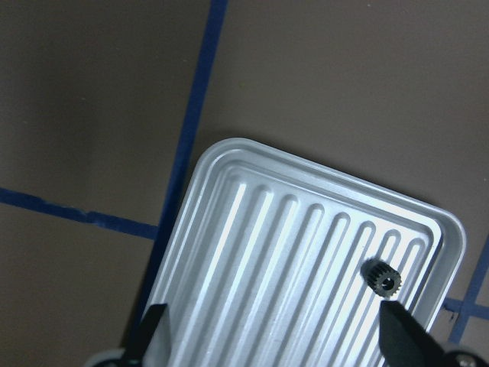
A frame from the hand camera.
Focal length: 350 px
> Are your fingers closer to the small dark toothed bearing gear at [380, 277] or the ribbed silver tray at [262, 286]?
the ribbed silver tray
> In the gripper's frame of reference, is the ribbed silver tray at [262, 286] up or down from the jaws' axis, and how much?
down by 0.9 inches
